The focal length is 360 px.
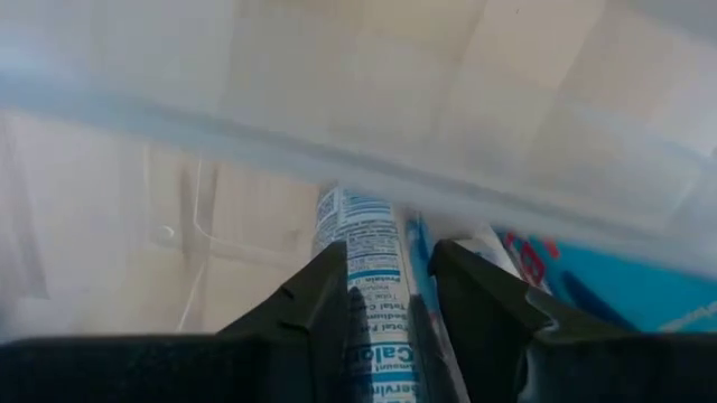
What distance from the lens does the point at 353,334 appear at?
0.279 ft

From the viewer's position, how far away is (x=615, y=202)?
0.641 feet

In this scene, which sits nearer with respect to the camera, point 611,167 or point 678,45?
point 678,45

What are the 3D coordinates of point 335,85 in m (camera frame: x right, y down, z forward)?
(-0.009, -0.050, 0.160)

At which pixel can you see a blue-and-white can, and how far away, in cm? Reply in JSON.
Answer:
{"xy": [364, 279], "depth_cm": 9.6}

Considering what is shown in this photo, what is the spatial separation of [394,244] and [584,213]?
5.76 inches

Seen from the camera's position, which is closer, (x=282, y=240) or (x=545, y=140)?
(x=545, y=140)

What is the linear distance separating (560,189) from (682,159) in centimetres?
6.0

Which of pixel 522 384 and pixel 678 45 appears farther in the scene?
pixel 678 45

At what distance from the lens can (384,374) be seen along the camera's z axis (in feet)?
0.249

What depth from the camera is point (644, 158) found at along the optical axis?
182 mm

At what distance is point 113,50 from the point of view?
5.94 inches

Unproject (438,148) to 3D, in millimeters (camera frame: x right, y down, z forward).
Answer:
(40, -25, 177)

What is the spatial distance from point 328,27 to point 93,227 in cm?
16.6

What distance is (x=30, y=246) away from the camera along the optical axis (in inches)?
8.08

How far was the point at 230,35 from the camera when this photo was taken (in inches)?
5.84

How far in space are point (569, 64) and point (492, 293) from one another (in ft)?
0.431

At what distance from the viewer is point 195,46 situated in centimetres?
15.0
